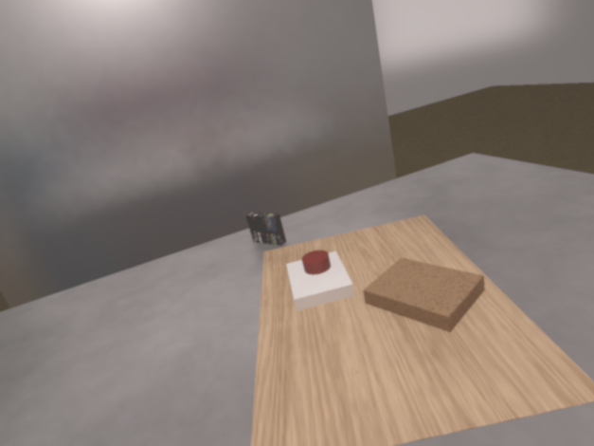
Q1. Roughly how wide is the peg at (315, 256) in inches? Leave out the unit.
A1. 1.1

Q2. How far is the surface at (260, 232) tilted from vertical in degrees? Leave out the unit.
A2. 0

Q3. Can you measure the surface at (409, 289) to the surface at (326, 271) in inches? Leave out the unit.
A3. 3.6

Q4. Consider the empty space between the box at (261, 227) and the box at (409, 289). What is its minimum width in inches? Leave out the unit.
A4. 6.9

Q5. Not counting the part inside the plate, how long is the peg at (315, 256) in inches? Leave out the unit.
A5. 0.5

